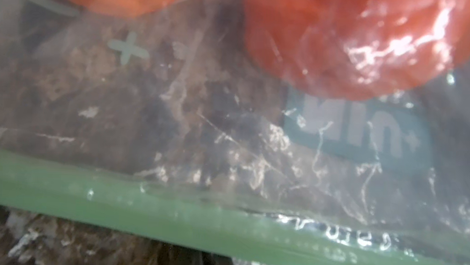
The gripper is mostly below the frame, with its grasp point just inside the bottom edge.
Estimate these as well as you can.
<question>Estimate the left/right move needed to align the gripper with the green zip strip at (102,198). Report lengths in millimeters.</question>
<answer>Probably 32 mm left.</answer>
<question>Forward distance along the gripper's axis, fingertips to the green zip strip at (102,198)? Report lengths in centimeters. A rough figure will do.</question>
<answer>Estimated 1 cm.</answer>
